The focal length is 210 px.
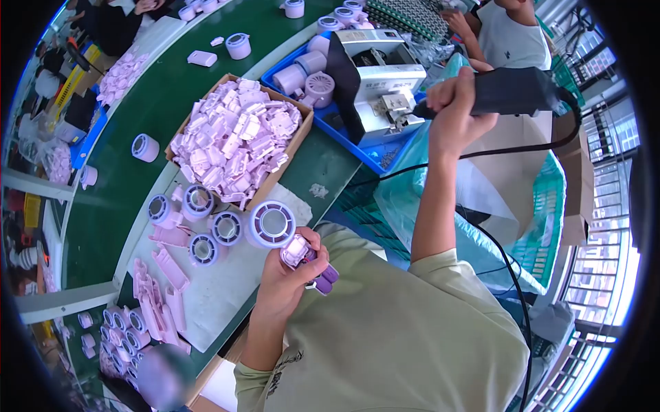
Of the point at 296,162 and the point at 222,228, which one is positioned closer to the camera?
the point at 222,228

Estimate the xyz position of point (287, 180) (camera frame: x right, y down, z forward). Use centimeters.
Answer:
(-6.4, -3.7, 38.0)

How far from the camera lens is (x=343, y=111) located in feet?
1.236

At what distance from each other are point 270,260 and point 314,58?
39.1 cm

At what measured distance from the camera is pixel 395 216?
466 mm

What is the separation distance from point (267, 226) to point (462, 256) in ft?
1.310

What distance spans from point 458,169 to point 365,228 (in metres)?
0.639

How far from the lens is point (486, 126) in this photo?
0.549 feet

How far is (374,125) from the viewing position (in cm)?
31.6

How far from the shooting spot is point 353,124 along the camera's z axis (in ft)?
1.159

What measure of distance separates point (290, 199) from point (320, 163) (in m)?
0.089

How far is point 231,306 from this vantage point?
1.112 ft

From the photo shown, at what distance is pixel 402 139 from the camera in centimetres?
40.0

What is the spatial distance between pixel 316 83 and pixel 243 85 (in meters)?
0.134

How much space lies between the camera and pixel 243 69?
1.457 ft

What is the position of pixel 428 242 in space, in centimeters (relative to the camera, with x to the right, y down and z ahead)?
(16.0, 6.4, 28.5)

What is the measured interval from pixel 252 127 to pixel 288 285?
224mm

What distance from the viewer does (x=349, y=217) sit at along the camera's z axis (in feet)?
3.659

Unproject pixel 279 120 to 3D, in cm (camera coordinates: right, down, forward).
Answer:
(-6.8, -12.6, 31.2)
